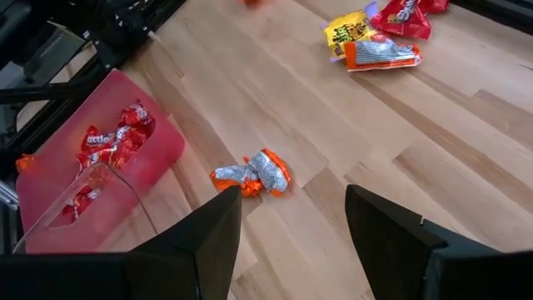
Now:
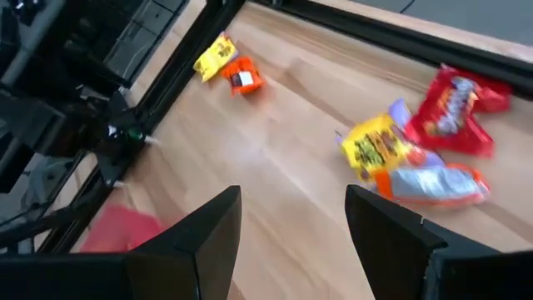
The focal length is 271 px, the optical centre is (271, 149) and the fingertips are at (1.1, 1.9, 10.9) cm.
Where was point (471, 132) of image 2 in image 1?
[417, 18]
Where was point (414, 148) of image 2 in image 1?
[377, 33]
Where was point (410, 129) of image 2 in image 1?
[377, 20]
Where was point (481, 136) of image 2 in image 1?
[424, 22]
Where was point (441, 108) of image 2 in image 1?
[401, 4]
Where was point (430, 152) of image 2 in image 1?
[388, 36]
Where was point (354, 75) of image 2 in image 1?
out of view
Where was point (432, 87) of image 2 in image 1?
out of view
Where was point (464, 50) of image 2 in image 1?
out of view
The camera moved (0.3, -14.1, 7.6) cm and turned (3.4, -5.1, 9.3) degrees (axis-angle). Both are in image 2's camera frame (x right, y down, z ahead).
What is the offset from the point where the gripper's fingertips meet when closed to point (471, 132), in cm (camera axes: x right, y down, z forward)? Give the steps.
In image 1: (417, 18)
Lens distortion: small
With the camera's turn undone = (417, 18) rotated by (-3.4, 5.1, -9.3) degrees = (422, 7)
Parallax in y = 7 − 132 = -125 px
Pixels from centre = 7 − 149 = -142 px
Depth = (focal length × move down − pixels from centre × move ahead) / parallax = (271 × (-14.1) − (-142) × 7.6) / (-125) = (-3821.1 − (-1079.2)) / (-125) = -2741.9 / (-125) = 21.9 cm
Right of the camera ≈ 16.3 cm
Down from the camera ≈ -1.5 cm
From the fingertips = (right, down, depth) − fingertips = (16.3, -1.5, 21.9) − (1.1, 1.9, 10.9) = (15.2, -3.4, 11.0) cm
Between the fingers? no
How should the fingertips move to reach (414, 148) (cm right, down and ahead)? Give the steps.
In image 1: (377, 33)
Lens distortion: small
With the camera's turn undone = (377, 33) rotated by (-3.4, 5.1, -9.3) degrees = (383, 30)
Parallax in y = 30 − 148 = -118 px
Pixels from centre = 30 − 149 = -119 px
Depth = (focal length × move down − pixels from centre × move ahead) / parallax = (271 × (-14.1) − (-119) × 7.6) / (-118) = (-3821.1 − (-904.4)) / (-118) = -2916.7 / (-118) = 24.7 cm
Right of the camera = (x − centre x) × depth / focal length = (414 − 271) × 24.7 / 271 = 13.0 cm
Down from the camera = (y − centre y) × depth / focal length = (148 − 149) × 24.7 / 271 = -0.1 cm
From the fingertips = (right, down, depth) − fingertips = (13.0, -0.1, 24.7) − (1.1, 1.9, 10.9) = (11.9, -2.0, 13.8) cm
Between the fingers? no
